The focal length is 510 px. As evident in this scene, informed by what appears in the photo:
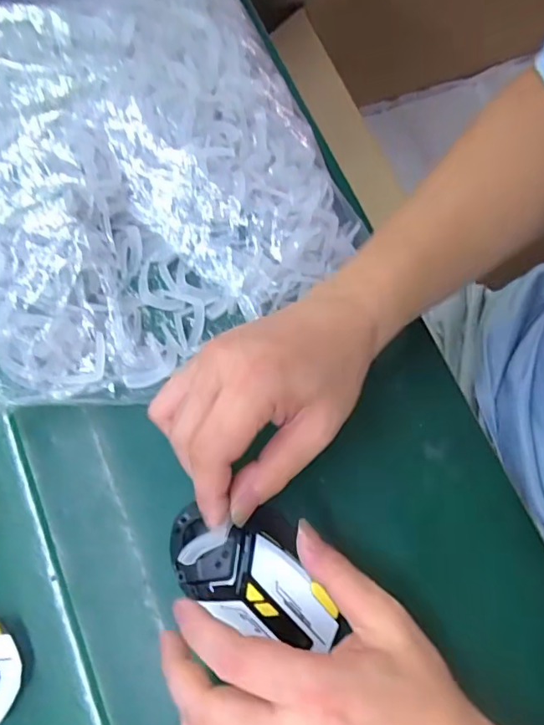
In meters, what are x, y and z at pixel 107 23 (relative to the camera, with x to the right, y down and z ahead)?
(-0.129, -0.259, 0.427)

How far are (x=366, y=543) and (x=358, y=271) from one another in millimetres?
174

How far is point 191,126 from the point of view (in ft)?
1.308

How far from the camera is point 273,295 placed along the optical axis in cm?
36.3

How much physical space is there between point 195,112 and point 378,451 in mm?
284

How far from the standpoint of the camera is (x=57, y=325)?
36.1 cm

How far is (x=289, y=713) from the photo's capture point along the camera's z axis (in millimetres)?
207

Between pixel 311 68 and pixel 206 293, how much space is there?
407 mm

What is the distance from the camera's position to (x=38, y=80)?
406mm

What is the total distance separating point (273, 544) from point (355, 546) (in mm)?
66

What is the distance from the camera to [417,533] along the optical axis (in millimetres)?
334

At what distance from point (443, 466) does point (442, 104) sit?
69.8cm

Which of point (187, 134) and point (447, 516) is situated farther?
point (187, 134)

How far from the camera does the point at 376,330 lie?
29.6 centimetres

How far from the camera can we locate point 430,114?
2.821ft

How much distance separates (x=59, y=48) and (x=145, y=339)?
0.236 metres

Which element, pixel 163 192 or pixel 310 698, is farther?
pixel 163 192

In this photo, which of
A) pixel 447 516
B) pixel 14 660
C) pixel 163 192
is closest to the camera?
pixel 14 660

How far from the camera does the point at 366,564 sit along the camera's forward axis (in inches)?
12.66

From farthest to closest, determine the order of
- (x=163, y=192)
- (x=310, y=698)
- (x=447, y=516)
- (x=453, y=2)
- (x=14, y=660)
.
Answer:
(x=453, y=2), (x=163, y=192), (x=447, y=516), (x=14, y=660), (x=310, y=698)

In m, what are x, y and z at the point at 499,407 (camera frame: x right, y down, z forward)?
(0.178, 0.038, 0.404)

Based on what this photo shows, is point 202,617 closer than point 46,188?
Yes

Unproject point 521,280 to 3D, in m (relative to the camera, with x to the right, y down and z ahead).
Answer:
(0.223, -0.070, 0.477)
